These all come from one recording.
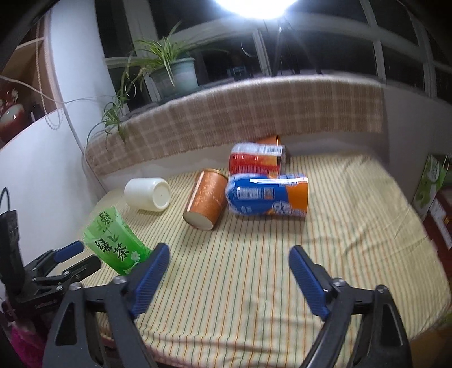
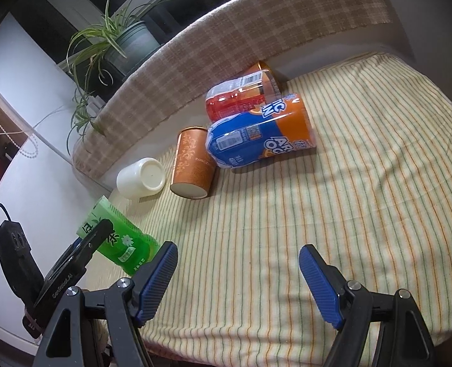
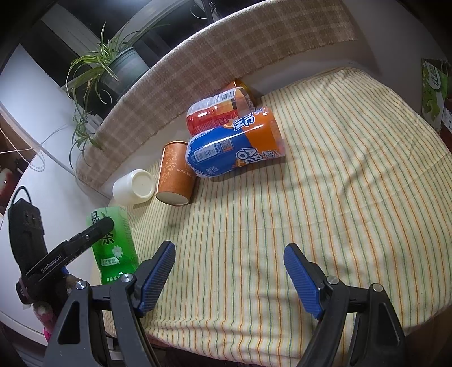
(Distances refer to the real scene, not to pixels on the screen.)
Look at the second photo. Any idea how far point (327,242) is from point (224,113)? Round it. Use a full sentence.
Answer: Taking depth into account, point (327,242) and point (224,113) are 21 centimeters apart.
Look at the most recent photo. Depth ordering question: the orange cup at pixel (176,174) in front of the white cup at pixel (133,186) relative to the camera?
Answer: Yep
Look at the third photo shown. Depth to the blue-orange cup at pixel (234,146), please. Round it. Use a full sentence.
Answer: The z-distance from the camera to the blue-orange cup at pixel (234,146) is 20 centimeters.
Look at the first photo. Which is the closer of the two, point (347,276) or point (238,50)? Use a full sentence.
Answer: Between point (347,276) and point (238,50), the one more in the foreground is point (347,276).
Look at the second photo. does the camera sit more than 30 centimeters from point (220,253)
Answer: Nope
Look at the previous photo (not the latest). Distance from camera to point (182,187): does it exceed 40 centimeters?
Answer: Nope
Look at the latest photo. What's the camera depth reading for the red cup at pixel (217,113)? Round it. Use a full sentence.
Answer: Relative to the camera, the red cup at pixel (217,113) sits at a depth of 24 centimeters.
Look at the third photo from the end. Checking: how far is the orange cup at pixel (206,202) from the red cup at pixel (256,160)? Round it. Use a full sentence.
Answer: Measured point to point, the orange cup at pixel (206,202) and the red cup at pixel (256,160) are 11 centimeters apart.
